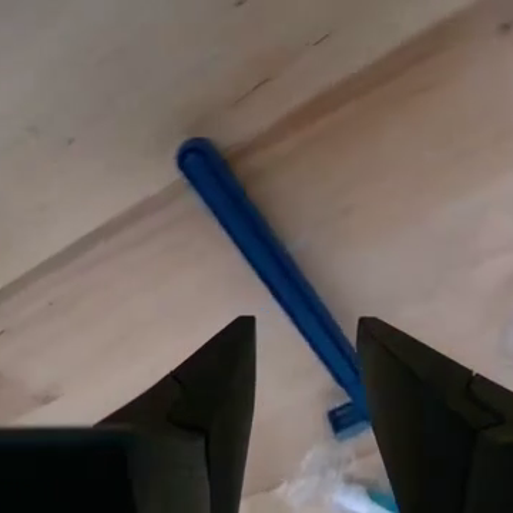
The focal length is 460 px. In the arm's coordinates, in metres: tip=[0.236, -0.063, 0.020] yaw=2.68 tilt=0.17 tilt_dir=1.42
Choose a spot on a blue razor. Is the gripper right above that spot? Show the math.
Blue razor: pixel (267, 274)
Going straight down, the gripper lands at: (297, 279)
Gap right in the picture ≈ -0.009 m
Gap up in the picture ≈ 0.002 m
Picture right, in the arm's axes = (cos(yaw), sin(yaw)) = (cos(2.68), sin(2.68)) = (-0.895, 0.445)
Picture up, in the arm's axes = (-sin(yaw), cos(yaw)) = (-0.445, -0.895)
Move = gap right × picture right + gap up × picture up = -0.009 × (-0.895, 0.445) + 0.002 × (-0.445, -0.895) = (0.007, -0.006) m
Target = tip + move = (0.236, -0.063) + (0.007, -0.006) = (0.243, -0.069) m
Length of the move = √(0.007² + (-0.006)²) = 0.009 m
Lined up (within 0.02 m)? 0.009 < 0.02, so yes
